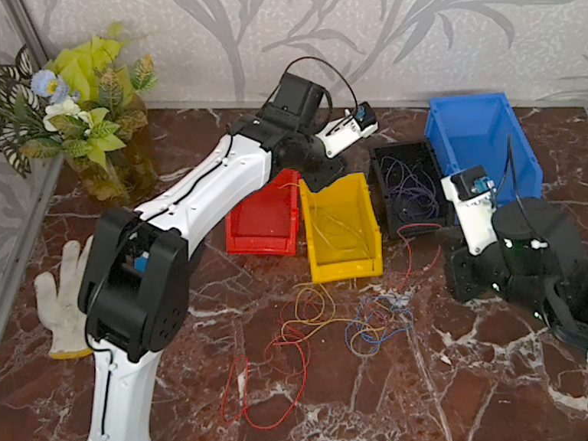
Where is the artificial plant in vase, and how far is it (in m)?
(83, 106), 0.902 m
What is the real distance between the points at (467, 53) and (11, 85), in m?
0.865
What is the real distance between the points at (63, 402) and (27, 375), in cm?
7.9
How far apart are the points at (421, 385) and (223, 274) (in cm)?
37.0
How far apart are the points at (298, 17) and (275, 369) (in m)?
0.649
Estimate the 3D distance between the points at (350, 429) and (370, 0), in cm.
74.9
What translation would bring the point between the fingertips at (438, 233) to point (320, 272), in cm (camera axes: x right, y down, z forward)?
-14.8, 9.6, 21.0
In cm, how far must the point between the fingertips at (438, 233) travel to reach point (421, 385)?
28.1
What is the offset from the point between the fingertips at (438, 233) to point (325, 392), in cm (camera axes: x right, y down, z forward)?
-14.1, 25.8, 12.5
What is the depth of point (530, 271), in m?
0.525
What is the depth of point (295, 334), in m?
0.900
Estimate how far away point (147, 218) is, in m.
0.549
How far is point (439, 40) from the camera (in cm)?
115.7
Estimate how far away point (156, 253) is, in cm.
52.2
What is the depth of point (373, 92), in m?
1.240
